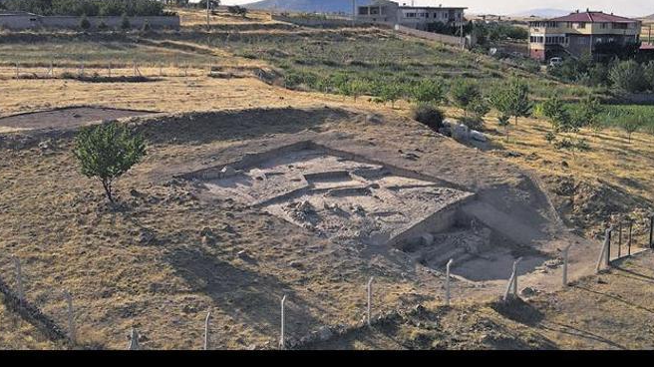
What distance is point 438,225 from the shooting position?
1930cm

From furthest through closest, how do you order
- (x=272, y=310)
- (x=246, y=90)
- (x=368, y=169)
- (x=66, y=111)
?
(x=246, y=90), (x=66, y=111), (x=368, y=169), (x=272, y=310)

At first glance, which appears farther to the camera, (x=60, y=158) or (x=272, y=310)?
(x=60, y=158)

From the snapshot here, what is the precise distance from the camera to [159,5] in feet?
243

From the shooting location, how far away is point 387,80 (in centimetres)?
4876

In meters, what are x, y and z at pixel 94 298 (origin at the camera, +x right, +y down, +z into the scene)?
(-4.46, 2.21, 13.62)

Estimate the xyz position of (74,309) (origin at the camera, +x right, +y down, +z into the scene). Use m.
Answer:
(-4.68, 2.34, 13.16)

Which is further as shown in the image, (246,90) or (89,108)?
(246,90)

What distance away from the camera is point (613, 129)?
3718cm

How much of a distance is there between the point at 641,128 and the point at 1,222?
33.1 m

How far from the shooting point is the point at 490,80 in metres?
55.2

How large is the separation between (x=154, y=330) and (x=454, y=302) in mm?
5860

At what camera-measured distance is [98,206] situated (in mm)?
17878

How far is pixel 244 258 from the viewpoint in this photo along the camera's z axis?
15778 mm

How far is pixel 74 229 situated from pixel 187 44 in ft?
146

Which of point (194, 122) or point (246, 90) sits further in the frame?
point (246, 90)

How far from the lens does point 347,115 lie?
2729cm

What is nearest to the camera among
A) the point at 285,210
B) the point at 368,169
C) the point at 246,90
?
the point at 285,210

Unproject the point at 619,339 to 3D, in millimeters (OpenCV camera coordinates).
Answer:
(5364, 2860, 13076)

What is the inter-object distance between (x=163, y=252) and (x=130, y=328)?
129 inches

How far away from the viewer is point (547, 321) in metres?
13.8

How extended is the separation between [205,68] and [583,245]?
30067mm

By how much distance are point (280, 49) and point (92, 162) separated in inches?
1795
